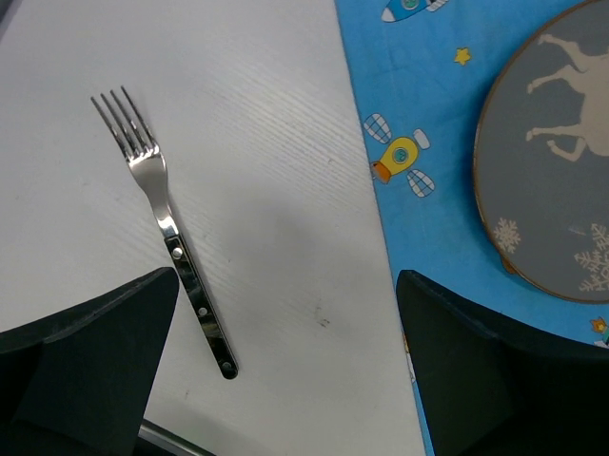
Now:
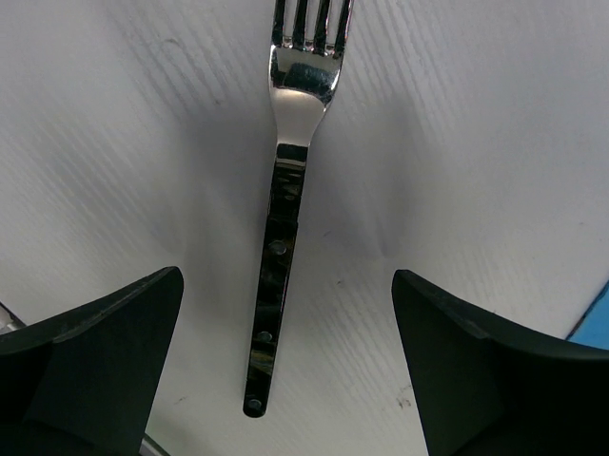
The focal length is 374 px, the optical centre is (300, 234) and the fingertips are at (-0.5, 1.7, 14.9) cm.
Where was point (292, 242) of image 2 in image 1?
[184, 246]
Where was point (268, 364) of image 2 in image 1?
[217, 330]
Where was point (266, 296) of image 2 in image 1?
[188, 284]
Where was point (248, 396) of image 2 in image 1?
[220, 362]
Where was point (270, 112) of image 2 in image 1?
[145, 201]
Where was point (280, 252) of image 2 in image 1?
[180, 255]
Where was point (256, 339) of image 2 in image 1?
[199, 316]
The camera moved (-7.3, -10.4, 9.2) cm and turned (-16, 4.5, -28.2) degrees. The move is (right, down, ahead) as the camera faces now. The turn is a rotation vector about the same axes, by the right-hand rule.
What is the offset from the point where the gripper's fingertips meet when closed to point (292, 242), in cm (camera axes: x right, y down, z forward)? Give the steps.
Same point in image 1: (184, 246)
Lens distortion: small
With the camera's turn undone = (184, 246) rotated by (16, -4.5, 28.2) degrees = (180, 73)
Parallax in y = 73 - 242 = -169 px
Pixels from centre = 73 - 234 = -161 px
Depth = (focal length * move down - pixels from centre * move ahead) / parallax = (374 * (-10.4) - (-161) * 9.2) / (-169) = (-3889.6 - (-1481.2)) / (-169) = -2408.4 / (-169) = 14.3 cm
Right of the camera = (x - centre x) * depth / focal length = (292 - 300) * 14.3 / 374 = -0.3 cm
Down from the camera = (y - centre y) * depth / focal length = (242 - 234) * 14.3 / 374 = 0.3 cm
Offset = (right, down, depth) - fingertips = (-0.3, 0.3, 14.3) - (-0.5, 1.7, 14.9) = (0.2, -1.4, -0.6) cm
If I closed now, would that point be between the fingertips? maybe
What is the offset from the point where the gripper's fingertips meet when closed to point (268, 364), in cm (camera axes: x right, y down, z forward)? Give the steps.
Same point in image 1: (217, 330)
Lens distortion: small
With the camera's turn undone = (217, 330) rotated by (16, -4.5, 28.2) degrees = (177, 171)
Parallax in y = 171 - 364 = -193 px
Pixels from centre = 171 - 234 = -63 px
Depth = (focal length * move down - pixels from centre * move ahead) / parallax = (374 * (-10.4) - (-63) * 9.2) / (-193) = (-3889.6 - (-579.6)) / (-193) = -3310 / (-193) = 17.2 cm
Right of the camera = (x - centre x) * depth / focal length = (268 - 300) * 17.2 / 374 = -1.5 cm
Down from the camera = (y - centre y) * depth / focal length = (364 - 234) * 17.2 / 374 = 6.0 cm
Offset = (right, down, depth) - fingertips = (-1.5, 6.0, 17.2) - (-0.5, 1.7, 14.9) = (-1.0, 4.3, 2.3) cm
If I closed now, would that point be between the fingertips? no
